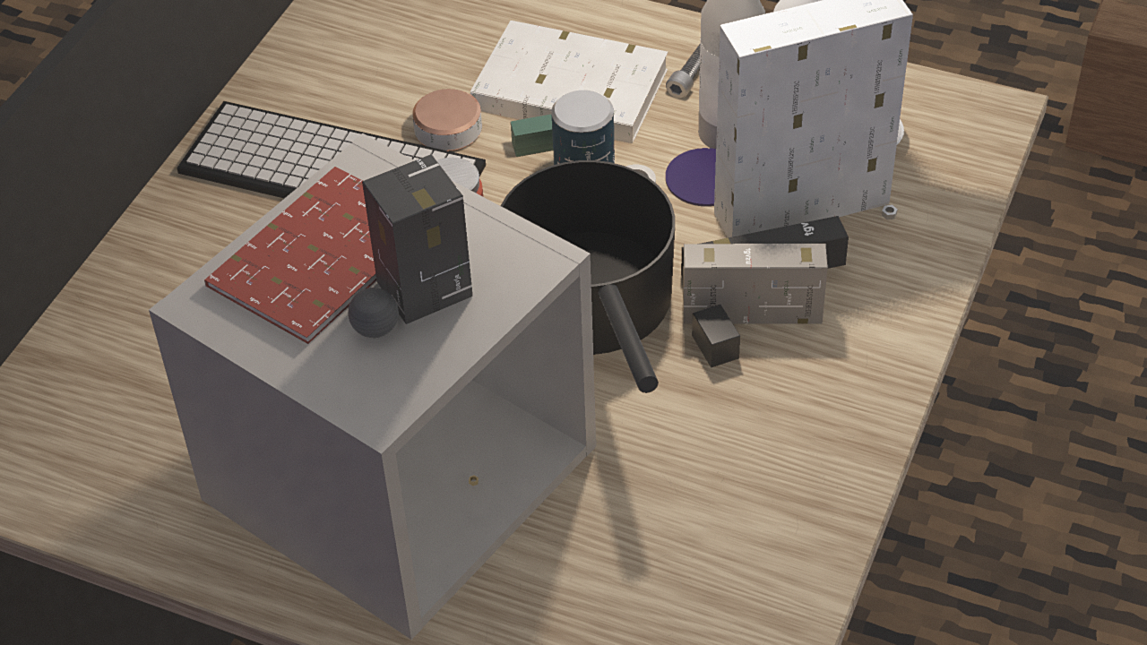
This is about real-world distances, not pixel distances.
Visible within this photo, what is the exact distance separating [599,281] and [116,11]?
63.5 cm

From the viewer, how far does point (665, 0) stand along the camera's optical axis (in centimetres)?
408.6

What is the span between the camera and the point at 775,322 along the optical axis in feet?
7.362

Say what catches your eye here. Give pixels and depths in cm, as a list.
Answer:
- book (567,67): 251.1 cm
- box (418,237): 178.8 cm

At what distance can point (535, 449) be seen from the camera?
211.3cm

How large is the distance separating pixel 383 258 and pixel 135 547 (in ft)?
1.529

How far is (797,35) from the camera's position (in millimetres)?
2138

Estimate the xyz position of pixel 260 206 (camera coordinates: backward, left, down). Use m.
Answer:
(-2.400, 0.380, -0.141)

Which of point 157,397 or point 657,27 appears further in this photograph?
point 657,27

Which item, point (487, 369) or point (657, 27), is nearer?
point (487, 369)

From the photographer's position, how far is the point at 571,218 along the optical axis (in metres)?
2.329

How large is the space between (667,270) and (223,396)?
1.811 feet

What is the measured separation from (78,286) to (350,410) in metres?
0.663

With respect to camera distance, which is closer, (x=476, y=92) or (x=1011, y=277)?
(x=476, y=92)

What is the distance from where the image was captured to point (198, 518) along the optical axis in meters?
2.085

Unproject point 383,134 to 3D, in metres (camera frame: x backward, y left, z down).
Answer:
(-2.480, 0.239, -0.236)

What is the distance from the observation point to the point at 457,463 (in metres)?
2.103

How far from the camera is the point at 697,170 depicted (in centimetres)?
241.4
